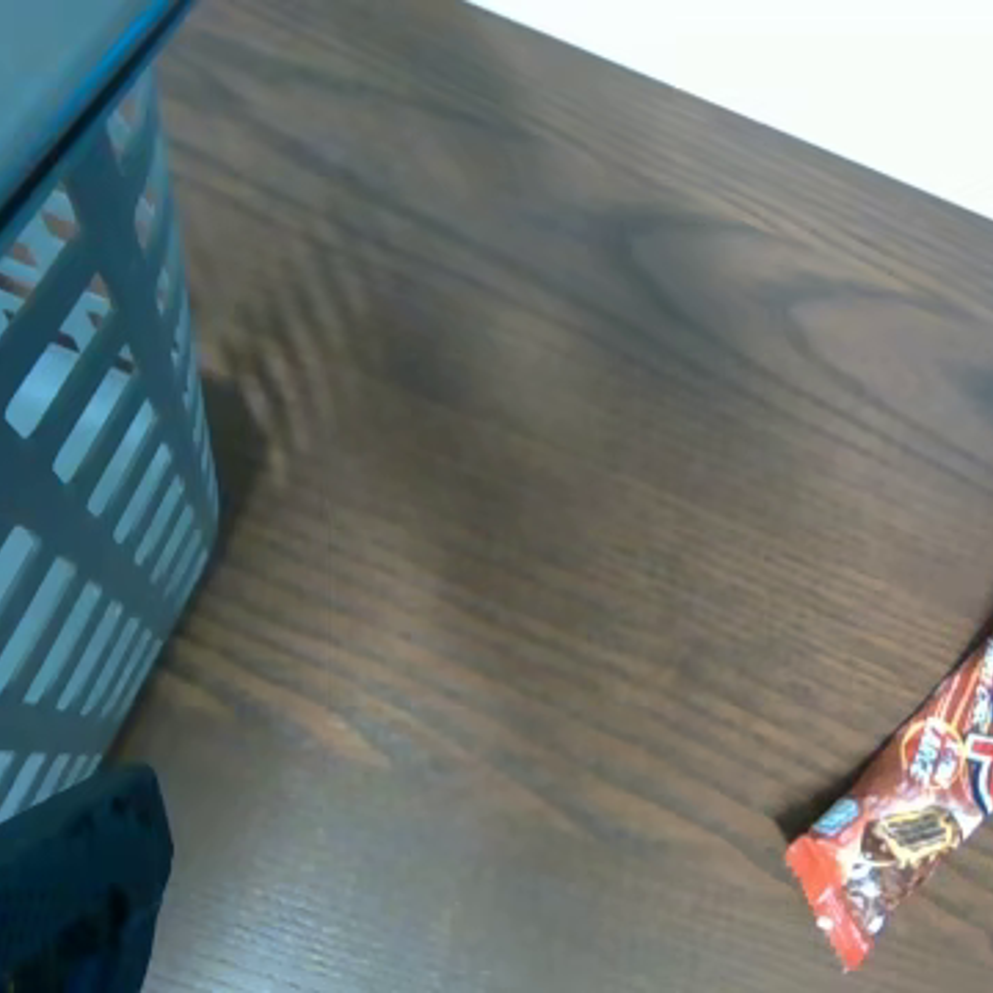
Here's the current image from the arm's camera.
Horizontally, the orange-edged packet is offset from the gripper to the right.
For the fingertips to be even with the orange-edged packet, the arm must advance 7.7 inches.
